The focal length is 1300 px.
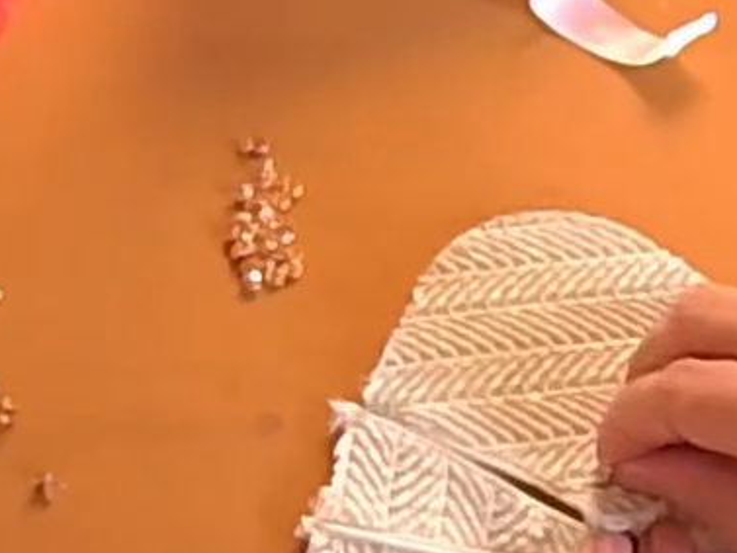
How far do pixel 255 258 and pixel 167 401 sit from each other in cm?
5.2

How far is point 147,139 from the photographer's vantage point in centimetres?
40.5

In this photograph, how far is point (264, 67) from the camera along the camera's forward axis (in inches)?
16.56

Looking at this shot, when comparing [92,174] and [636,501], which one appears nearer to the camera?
[636,501]

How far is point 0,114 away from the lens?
1.342 ft

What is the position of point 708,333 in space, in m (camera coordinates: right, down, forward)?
(0.081, 0.013, 0.315)

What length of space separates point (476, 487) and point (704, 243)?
0.366ft

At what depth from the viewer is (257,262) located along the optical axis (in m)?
0.385

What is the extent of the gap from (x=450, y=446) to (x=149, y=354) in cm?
8.9

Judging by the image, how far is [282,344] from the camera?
1.226 feet

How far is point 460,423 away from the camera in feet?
1.176

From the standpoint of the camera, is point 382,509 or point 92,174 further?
point 92,174

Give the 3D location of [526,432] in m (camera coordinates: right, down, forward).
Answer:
(0.043, 0.042, 0.359)

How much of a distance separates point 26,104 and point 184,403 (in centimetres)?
11.8

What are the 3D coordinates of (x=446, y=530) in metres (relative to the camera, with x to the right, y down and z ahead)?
(0.020, 0.066, 0.342)

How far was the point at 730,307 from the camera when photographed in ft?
1.031

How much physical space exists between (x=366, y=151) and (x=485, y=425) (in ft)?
0.330

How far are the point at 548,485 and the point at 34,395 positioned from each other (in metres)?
0.143

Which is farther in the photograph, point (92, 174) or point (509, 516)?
point (92, 174)

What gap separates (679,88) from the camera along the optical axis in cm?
42.4

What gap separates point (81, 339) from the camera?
0.368 metres
